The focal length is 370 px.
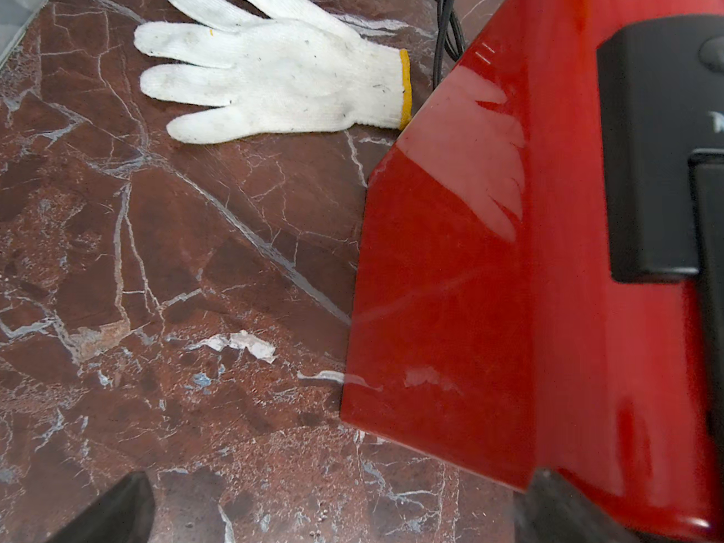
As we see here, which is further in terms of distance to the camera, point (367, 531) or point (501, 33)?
point (367, 531)

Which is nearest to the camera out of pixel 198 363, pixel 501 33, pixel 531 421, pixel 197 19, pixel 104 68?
pixel 531 421

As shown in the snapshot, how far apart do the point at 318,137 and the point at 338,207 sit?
0.186ft

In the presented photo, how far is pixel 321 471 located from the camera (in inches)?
9.37

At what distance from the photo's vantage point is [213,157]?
0.875 ft

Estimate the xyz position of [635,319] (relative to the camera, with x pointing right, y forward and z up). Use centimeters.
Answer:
(6.6, 9.5, -1.1)

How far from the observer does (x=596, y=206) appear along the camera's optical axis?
0.355ft

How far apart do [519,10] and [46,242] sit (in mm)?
281

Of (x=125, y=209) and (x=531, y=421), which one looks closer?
(x=531, y=421)

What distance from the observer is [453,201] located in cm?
17.6

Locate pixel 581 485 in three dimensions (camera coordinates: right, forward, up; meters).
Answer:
(0.054, 0.095, -0.050)

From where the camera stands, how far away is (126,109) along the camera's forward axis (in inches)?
10.11

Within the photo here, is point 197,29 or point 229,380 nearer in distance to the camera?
point 229,380

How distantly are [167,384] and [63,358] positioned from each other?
0.061 meters

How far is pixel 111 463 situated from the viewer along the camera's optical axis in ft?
0.676

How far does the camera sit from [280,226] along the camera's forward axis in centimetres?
26.9

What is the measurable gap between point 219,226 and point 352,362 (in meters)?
0.127

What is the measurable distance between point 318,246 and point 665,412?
0.712ft

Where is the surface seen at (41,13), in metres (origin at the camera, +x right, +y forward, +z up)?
(-0.230, 0.255, 0.172)

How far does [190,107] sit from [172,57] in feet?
0.131

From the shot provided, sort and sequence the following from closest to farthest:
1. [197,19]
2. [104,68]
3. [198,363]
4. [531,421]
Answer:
[531,421] < [198,363] < [104,68] < [197,19]

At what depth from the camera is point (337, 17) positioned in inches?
12.89

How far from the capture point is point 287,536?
224 mm
